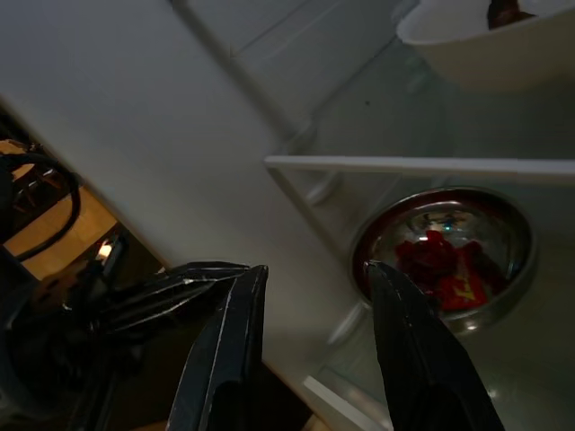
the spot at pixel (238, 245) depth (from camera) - 33.2 cm
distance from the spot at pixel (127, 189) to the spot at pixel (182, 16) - 13.9 cm
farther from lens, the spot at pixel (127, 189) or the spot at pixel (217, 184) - the spot at pixel (217, 184)
